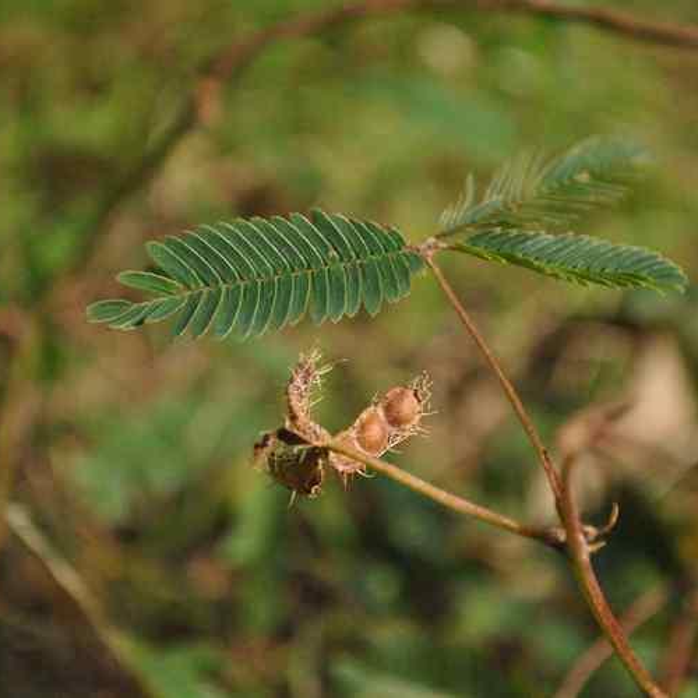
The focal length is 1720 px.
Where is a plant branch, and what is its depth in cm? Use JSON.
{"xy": [497, 374], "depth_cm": 17.6}
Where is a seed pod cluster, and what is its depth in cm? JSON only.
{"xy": [310, 437], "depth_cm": 17.3}
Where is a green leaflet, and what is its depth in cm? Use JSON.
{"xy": [264, 275], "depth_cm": 17.4}
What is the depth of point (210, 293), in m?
0.172
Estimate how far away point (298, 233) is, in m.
0.176
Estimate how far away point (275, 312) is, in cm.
17.3
